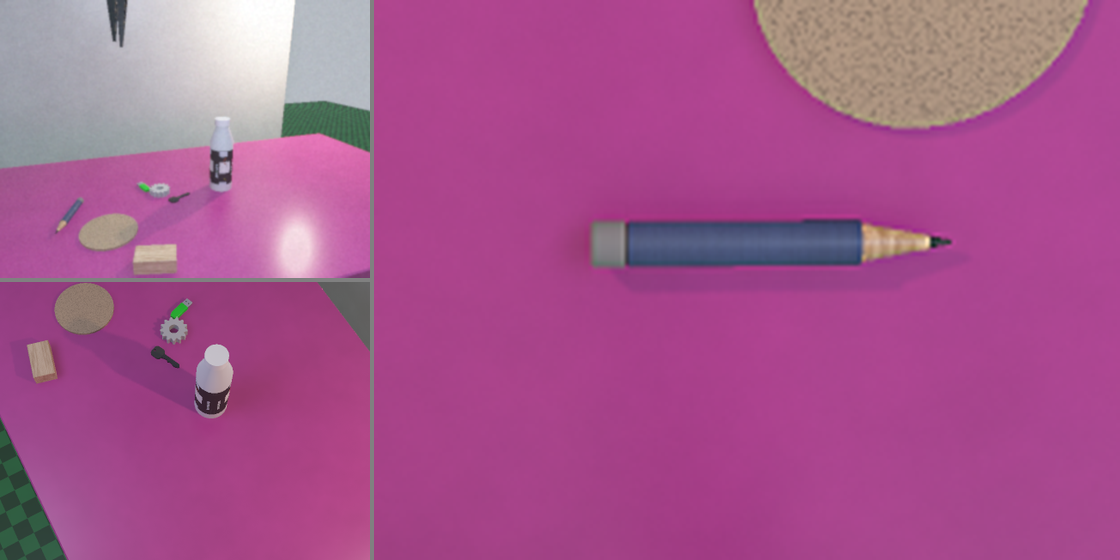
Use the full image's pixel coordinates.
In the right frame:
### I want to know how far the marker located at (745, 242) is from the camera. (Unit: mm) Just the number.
411

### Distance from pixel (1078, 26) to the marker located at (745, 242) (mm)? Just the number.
110

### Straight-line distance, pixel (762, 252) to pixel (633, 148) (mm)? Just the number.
46

